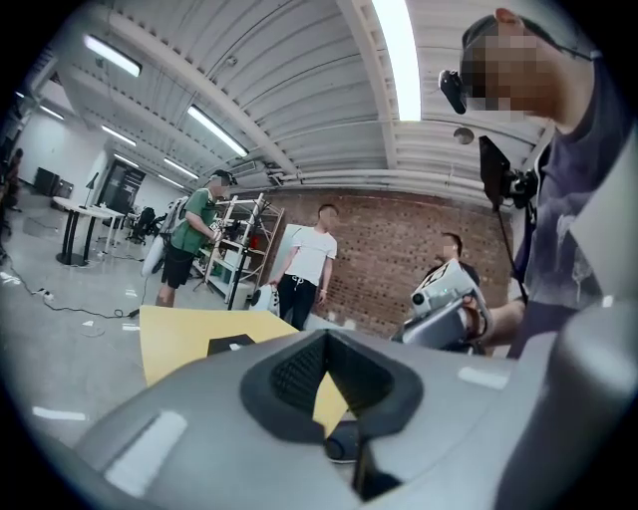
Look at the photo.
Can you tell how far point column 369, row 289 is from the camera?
6.4 feet

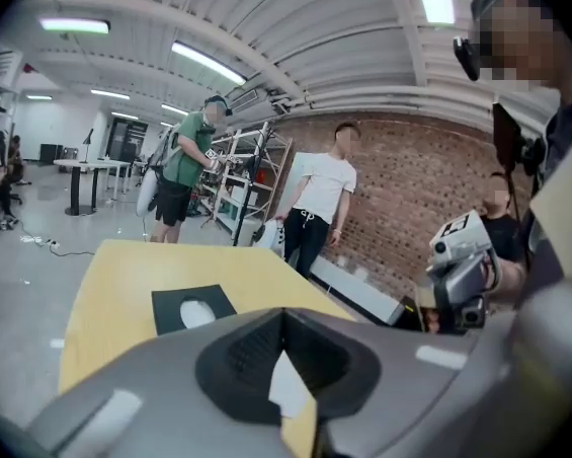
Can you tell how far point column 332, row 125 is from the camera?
6.7 feet

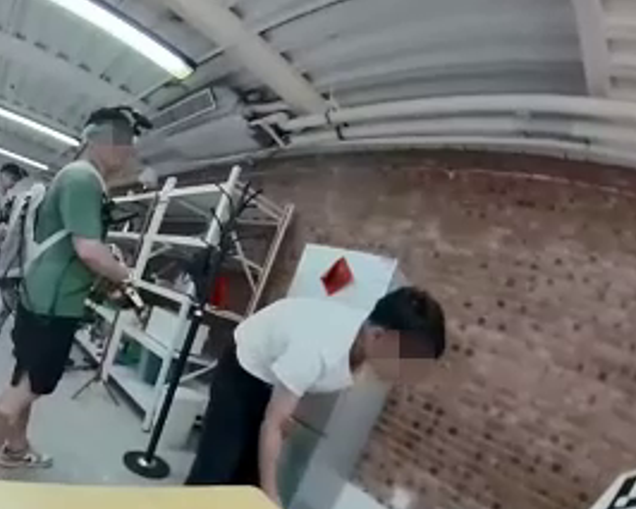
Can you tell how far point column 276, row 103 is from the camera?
9.8 feet

